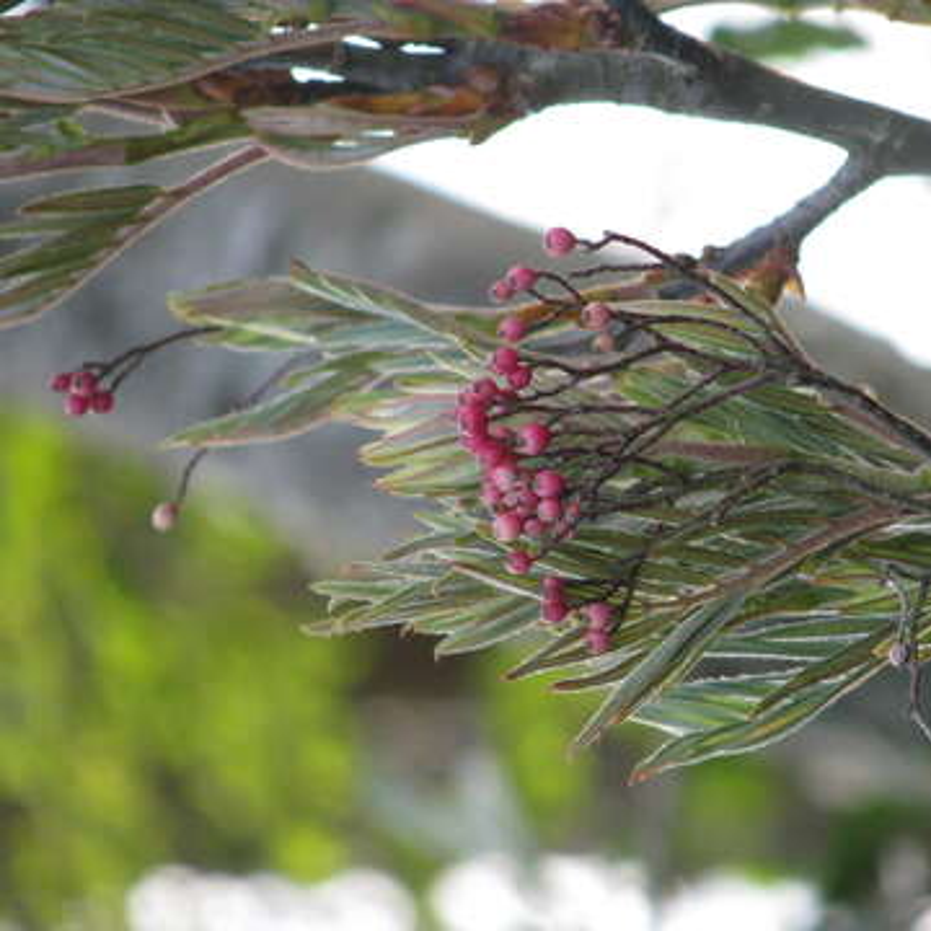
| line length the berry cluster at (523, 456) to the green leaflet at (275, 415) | 0.079 m |
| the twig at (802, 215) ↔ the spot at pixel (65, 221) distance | 0.140 m |
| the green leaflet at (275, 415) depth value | 0.523 m |
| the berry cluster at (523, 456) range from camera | 0.461 m |
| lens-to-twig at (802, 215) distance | 0.510 m |
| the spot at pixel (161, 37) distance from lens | 0.473 m |
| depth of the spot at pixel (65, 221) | 0.520 m |
